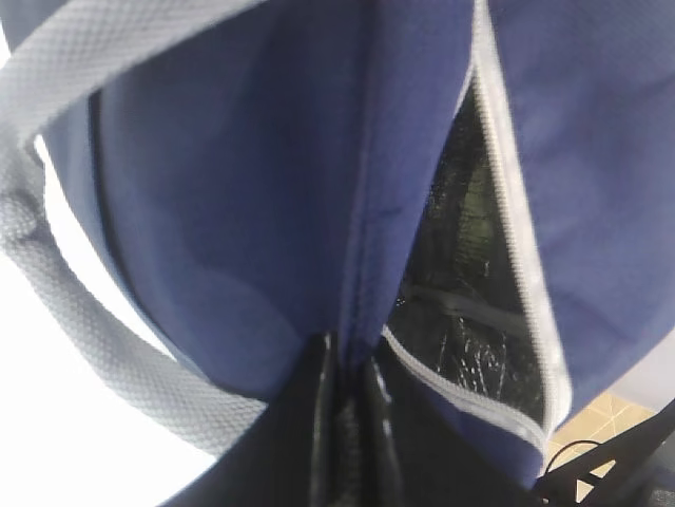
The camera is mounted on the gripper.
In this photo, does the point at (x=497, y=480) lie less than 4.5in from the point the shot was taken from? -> yes
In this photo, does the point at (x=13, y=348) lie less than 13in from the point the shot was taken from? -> yes
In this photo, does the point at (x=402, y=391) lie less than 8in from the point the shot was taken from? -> yes
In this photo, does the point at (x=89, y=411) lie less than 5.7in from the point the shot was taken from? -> no
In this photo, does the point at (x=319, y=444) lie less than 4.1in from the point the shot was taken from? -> yes
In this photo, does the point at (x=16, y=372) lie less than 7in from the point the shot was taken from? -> no
